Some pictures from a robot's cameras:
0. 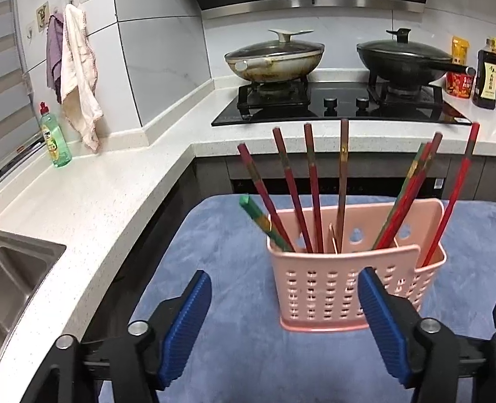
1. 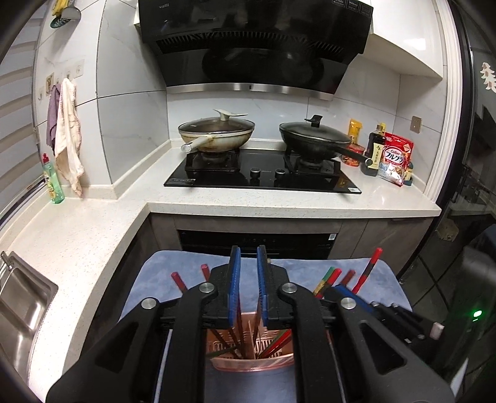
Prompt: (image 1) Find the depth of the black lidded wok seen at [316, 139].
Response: about 64.1 centimeters

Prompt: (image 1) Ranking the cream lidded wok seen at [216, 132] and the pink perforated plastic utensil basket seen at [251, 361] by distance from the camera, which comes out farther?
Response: the cream lidded wok

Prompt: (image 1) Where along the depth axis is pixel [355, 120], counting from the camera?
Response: about 94.0 centimeters

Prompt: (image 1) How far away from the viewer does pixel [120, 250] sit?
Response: about 40.0 centimeters

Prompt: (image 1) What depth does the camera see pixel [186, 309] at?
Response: about 6.1 centimeters

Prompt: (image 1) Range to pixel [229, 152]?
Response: about 83.7 centimeters

